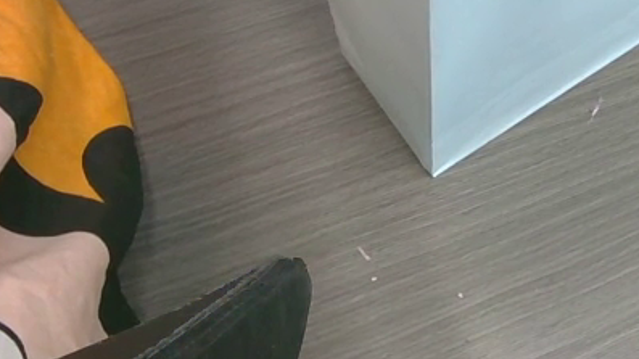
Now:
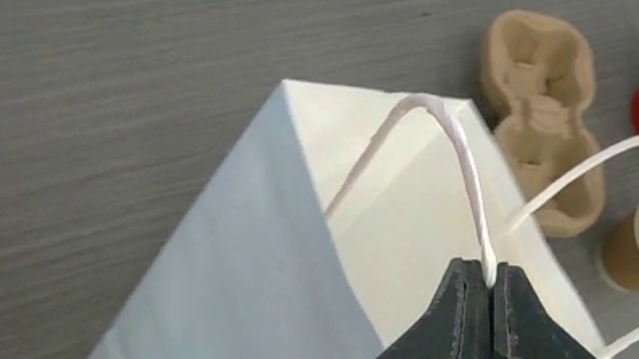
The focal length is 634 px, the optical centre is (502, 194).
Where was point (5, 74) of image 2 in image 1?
out of view
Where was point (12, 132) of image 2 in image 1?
out of view
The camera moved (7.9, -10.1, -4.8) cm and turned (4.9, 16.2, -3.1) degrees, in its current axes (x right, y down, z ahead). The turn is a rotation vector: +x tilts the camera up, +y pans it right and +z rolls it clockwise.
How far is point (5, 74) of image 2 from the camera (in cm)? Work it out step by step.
Match in image 1: out of view, so can't triangulate
Estimated depth ≈ 46.6 cm
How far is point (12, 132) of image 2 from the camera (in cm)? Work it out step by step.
Match in image 1: out of view, so can't triangulate
Estimated depth ≈ 45.4 cm
